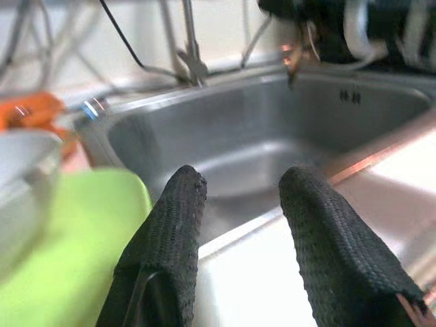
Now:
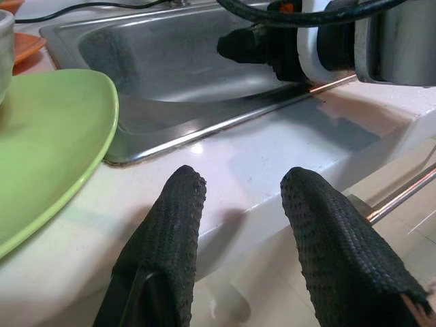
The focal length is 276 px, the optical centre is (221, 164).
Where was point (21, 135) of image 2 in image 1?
[60, 246]
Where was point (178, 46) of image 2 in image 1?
[196, 121]
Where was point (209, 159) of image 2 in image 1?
[240, 265]
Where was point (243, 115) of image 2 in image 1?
[268, 210]
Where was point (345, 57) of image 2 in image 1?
moved
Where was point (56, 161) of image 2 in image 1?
[94, 278]
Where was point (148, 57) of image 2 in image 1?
[169, 134]
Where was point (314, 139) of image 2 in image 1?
hidden
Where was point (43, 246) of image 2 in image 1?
out of view
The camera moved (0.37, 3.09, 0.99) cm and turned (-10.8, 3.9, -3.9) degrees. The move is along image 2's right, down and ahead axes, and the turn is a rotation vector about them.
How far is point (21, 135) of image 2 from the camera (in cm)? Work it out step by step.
Same point in image 1: (60, 246)
Lens distortion: small
With the camera's turn undone = (60, 246) rotated by (10.8, -3.9, 3.9) degrees = (36, 182)
Shift in y = 182 − 135 = 47 px
Pixels from centre = 182 − 164 = 18 px
Depth = (focal length × move down − pixels from centre × move ahead) ÷ shift = (276 × 3.09 − 18 × 0.99) ÷ 47 = (852.84 − 17.82) ÷ 47 = 835.02 ÷ 47 = 17.8 cm
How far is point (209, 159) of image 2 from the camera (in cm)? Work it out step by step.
Same point in image 1: (240, 265)
Lens distortion: small
With the camera's turn undone = (240, 265) rotated by (10.8, -3.9, 3.9) degrees = (216, 209)
Shift in y = 209 − 159 = 50 px
Pixels from centre = 209 − 164 = 45 px
Depth = (focal length × move down − pixels from centre × move ahead) ÷ shift = (276 × 3.09 − 45 × 0.99) ÷ 50 = (852.84 − 44.55) ÷ 50 = 808.29 ÷ 50 = 16.2 cm
